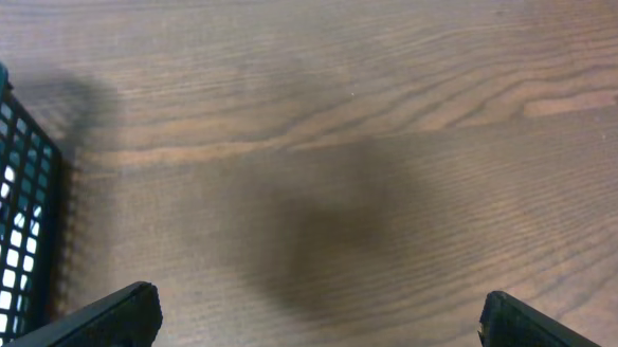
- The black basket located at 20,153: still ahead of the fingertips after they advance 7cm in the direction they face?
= yes
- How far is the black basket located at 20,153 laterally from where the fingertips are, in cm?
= 19.1 to the left
